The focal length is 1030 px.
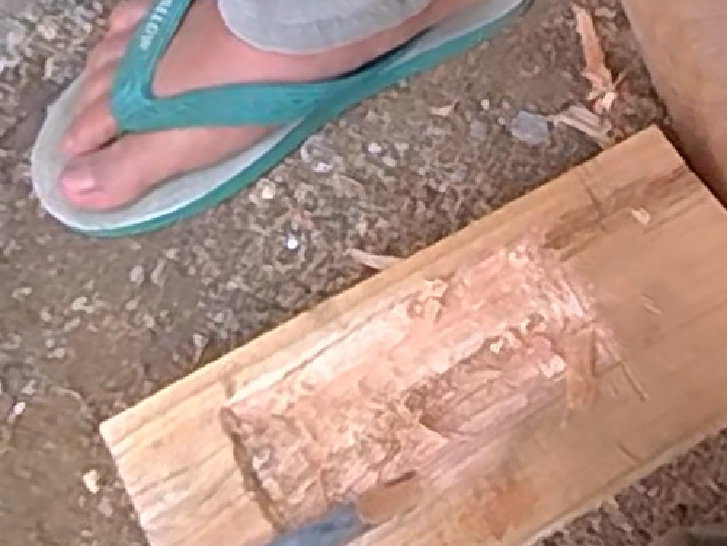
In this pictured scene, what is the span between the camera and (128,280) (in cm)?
49.6

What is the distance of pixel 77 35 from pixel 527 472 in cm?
32.6

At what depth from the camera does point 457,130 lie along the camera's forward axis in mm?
501

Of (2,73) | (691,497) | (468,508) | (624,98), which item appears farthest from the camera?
(2,73)

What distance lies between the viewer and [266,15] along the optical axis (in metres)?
0.432

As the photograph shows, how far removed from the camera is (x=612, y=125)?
48.2 centimetres

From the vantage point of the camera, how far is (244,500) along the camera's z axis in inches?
15.72

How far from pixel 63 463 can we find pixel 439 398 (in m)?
0.172

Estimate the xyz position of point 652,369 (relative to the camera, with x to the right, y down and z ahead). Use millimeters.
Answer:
(113, 37, 394)

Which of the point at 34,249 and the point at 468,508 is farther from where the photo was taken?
the point at 34,249

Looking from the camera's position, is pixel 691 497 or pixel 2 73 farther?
pixel 2 73

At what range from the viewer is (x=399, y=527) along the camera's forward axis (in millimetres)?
389

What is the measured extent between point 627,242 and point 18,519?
0.283 metres

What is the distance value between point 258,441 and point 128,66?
189 mm

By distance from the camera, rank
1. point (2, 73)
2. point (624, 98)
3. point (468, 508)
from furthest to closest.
1. point (2, 73)
2. point (624, 98)
3. point (468, 508)

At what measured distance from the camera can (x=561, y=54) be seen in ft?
1.664

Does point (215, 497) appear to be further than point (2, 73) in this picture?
No

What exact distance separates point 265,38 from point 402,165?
9.6cm

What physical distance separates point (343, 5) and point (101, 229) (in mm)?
161

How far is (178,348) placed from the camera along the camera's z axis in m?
0.483

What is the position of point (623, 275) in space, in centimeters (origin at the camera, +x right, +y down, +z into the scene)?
(10.5, 0.1, 40.7)

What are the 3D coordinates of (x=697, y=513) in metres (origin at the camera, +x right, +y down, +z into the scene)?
(0.143, 0.103, 0.432)

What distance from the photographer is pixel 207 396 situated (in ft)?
1.361
